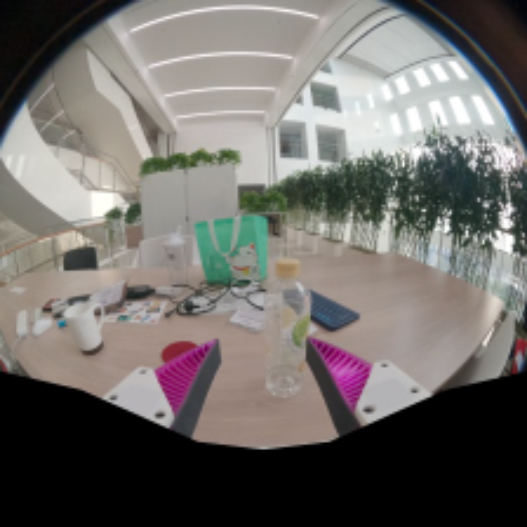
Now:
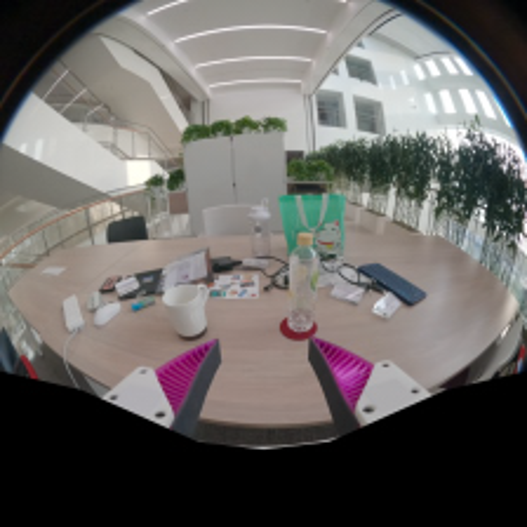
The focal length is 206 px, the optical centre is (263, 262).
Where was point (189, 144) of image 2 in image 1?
[146, 177]
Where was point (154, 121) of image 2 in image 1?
[120, 151]
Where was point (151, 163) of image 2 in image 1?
[115, 195]
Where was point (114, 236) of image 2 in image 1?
[68, 264]
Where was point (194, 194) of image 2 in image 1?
[149, 228]
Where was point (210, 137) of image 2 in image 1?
[166, 170]
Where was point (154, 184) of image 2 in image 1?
[112, 217]
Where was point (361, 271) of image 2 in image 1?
hidden
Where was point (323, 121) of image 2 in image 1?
[286, 153]
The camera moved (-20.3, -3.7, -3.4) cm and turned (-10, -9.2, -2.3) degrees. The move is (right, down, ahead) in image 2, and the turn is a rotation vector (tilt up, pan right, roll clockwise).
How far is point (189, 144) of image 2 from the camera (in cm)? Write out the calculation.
Match in image 1: (146, 177)
Lens distortion: too large to triangulate
Depth by eye ≈ 267.9 cm
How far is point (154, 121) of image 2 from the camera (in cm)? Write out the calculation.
Match in image 1: (120, 151)
Lens distortion: too large to triangulate
Depth by eye ≈ 430.4 cm
